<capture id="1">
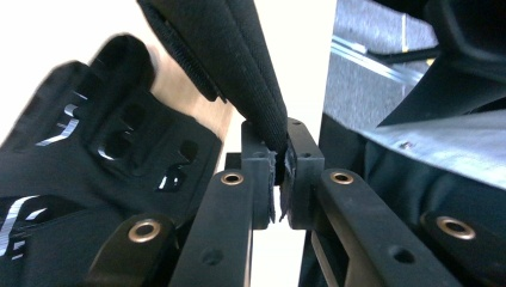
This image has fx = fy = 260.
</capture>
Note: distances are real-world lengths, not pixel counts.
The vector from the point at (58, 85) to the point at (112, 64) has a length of 0.03 meters.
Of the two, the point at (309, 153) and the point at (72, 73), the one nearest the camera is the point at (309, 153).
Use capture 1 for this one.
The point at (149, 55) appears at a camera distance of 0.16 meters.
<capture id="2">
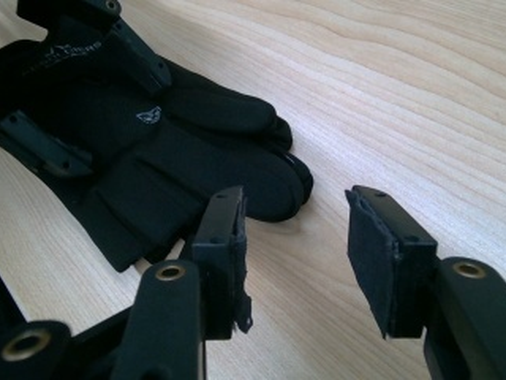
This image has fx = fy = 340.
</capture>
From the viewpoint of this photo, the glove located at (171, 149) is 0.18 meters away.
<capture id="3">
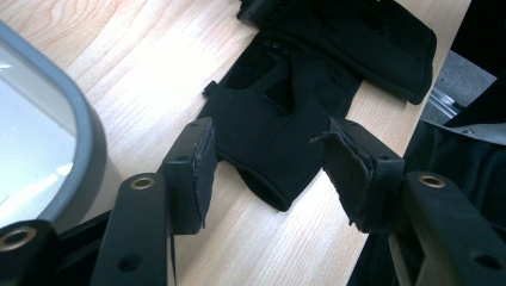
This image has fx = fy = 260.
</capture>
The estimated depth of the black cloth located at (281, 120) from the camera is 0.18 meters.
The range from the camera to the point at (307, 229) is 0.18 meters.
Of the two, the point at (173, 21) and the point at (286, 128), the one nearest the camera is the point at (286, 128).
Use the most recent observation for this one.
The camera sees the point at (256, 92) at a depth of 0.18 meters.
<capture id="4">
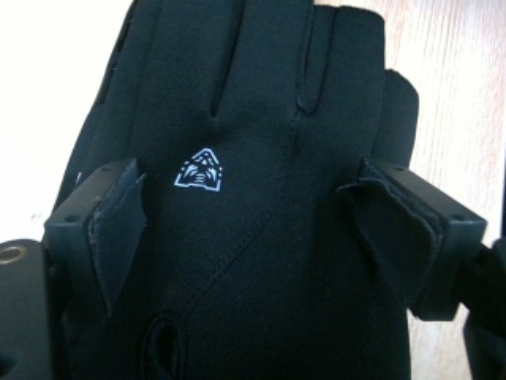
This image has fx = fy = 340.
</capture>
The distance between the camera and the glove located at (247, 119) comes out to 0.10 meters.
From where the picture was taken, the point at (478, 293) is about 0.07 meters away.
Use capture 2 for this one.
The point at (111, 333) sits 0.06 meters from the camera.
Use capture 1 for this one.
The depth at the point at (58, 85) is 0.12 meters.
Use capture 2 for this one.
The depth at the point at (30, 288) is 0.18 meters.
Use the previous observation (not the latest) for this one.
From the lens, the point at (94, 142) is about 0.08 meters away.
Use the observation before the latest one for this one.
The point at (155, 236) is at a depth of 0.05 meters.
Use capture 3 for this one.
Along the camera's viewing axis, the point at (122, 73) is 0.19 meters out.
